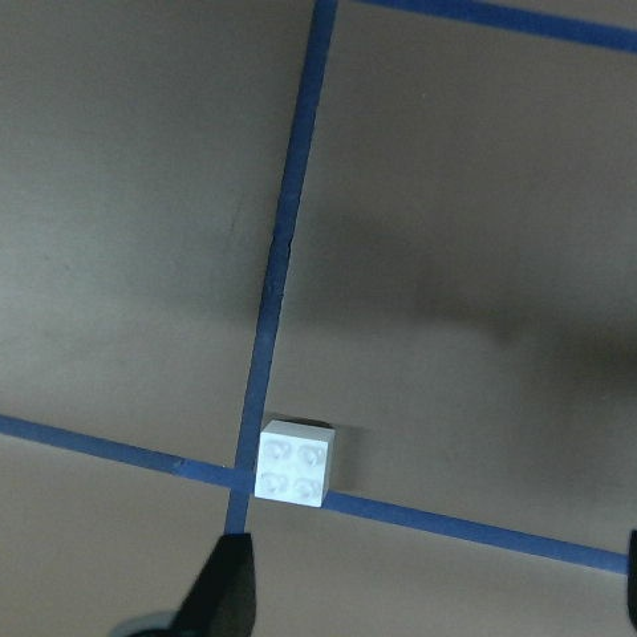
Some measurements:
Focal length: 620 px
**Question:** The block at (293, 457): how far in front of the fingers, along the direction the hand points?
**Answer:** 12.4 cm.

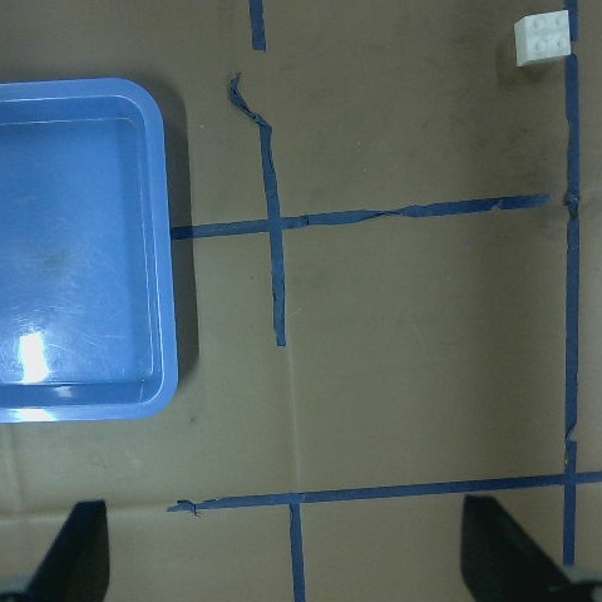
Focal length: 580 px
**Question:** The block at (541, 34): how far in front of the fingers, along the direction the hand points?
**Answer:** 29.2 cm.

